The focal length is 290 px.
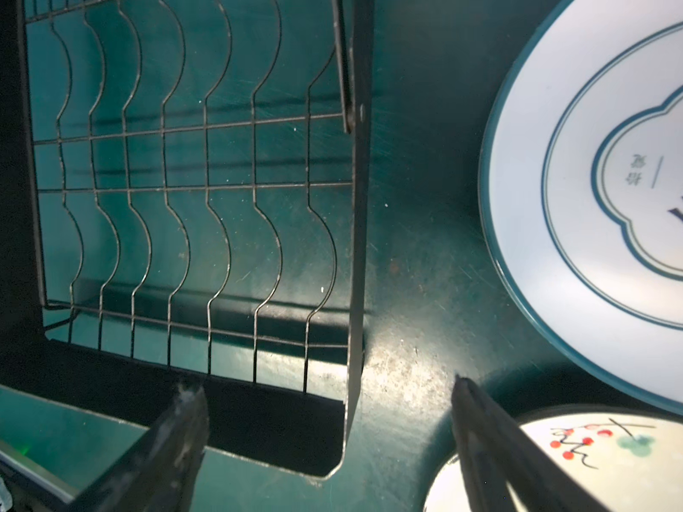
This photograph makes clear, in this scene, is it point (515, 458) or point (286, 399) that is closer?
point (515, 458)

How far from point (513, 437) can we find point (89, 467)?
1.330 ft

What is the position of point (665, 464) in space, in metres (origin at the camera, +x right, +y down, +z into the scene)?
(0.158, 0.095, 0.161)

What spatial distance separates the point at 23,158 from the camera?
0.705 feet

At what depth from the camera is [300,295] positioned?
20.4cm

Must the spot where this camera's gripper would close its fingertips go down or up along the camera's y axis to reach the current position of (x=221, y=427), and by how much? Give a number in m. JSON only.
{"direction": "down", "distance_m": 0.046}

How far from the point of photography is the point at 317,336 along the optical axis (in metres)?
0.206

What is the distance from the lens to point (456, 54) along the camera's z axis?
6.34 inches

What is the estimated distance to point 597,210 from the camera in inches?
6.12

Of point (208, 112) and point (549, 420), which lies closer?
point (549, 420)

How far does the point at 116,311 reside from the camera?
0.251m

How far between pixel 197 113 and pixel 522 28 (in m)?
0.208

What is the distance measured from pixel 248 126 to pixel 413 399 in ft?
0.669

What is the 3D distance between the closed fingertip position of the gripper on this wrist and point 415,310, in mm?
106

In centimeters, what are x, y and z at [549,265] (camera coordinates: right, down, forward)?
(10.5, 0.4, 15.6)

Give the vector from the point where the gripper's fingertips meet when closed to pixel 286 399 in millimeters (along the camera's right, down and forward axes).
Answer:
(-28, 42, 92)

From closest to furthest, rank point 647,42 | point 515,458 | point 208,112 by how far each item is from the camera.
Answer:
point 515,458 < point 647,42 < point 208,112

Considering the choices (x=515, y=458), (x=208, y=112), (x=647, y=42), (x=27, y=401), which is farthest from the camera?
(x=27, y=401)

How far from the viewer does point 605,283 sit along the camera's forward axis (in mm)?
158

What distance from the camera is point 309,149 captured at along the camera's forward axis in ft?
0.610

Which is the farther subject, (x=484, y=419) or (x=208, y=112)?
(x=208, y=112)

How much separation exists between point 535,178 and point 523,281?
0.162ft

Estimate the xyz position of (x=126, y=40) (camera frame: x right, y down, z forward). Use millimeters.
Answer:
(-169, -159, 204)

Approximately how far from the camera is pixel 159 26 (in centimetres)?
19.5

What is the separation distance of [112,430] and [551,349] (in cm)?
37.1

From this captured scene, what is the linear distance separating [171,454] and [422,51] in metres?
0.206

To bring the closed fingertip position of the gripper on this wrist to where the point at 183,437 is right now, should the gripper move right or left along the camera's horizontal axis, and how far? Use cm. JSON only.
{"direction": "left", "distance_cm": 3.8}
